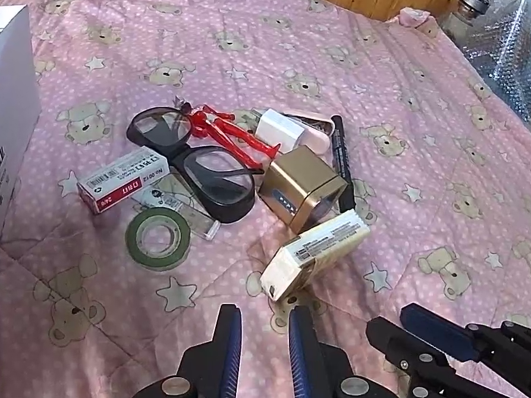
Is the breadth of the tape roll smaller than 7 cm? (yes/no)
Yes.
